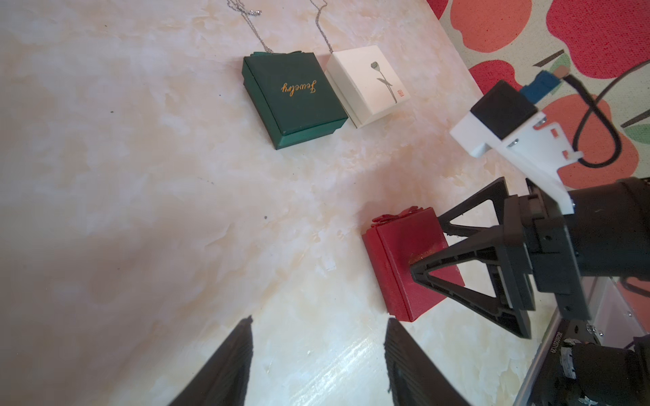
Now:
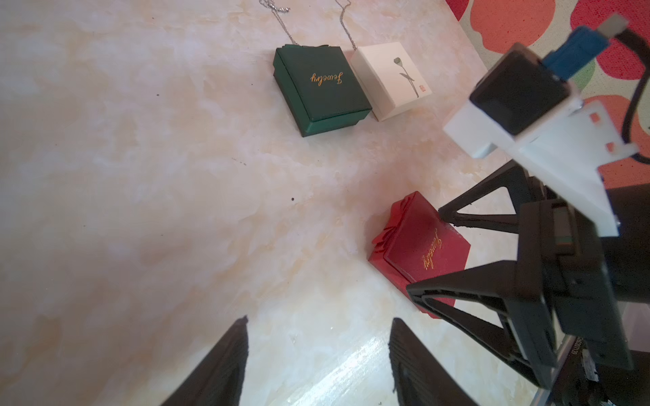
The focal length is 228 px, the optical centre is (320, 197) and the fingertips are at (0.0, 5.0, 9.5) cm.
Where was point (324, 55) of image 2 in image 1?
[296, 63]
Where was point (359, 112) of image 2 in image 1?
[334, 122]
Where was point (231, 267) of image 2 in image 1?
[199, 295]
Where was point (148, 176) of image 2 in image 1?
[102, 204]
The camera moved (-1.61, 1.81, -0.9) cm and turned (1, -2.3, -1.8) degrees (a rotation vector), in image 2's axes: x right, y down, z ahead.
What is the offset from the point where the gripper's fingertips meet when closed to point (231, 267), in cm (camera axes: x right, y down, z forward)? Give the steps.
Match in image 1: (199, 295)
Lens distortion: small
Corrected for the turn = (199, 295) rotated by (-1, 2.3, 1.8) degrees = (207, 294)
Parallax in y = 294 − 267 = 27 px
Pixels from centre = 294 − 197 = 97 px
Depth = (focal length × move down − pixels from centre × move ahead) ÷ parallax = (228 × 1.81 − 97 × (-0.9)) ÷ 27 = (412.68 − (-87.3)) ÷ 27 = 499.98 ÷ 27 = 18.5 cm
Right of the camera ≈ -7.2 cm
Down from the camera ≈ 5.3 cm
From the fingertips = (right, down, depth) − fingertips = (-7.2, 5.3, 18.5) − (0.0, 5.0, 9.5) = (-7.2, 0.3, 9.0) cm
Would the fingertips close on that exact spot? no
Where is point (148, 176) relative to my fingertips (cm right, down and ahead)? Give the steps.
Match in image 1: (102, 204)
Lens distortion: small
Corrected for the turn = (102, 204) rotated by (-1, 2.3, 1.8) degrees = (119, 201)
Parallax in x = 119 − 148 = -29 px
Pixels from centre = 119 − 320 = -201 px
Depth = (focal length × move right − pixels from centre × move ahead) ÷ parallax = (228 × (-1.61) − (-201) × (-0.9)) ÷ (-29) = (-367.08 − 180.9) ÷ (-29) = -547.98 ÷ (-29) = 18.9 cm
Right of the camera = (x − centre x) × depth ÷ focal length = (148 − 320) × 18.9 ÷ 228 = -14.3 cm
Down from the camera = (y − centre y) × depth ÷ focal length = (176 − 197) × 18.9 ÷ 228 = -1.7 cm
From the fingertips = (right, down, depth) − fingertips = (-14.3, -1.7, 18.9) − (0.0, 5.0, 9.5) = (-14.3, -6.7, 9.4) cm
Would the fingertips close on that exact spot? no
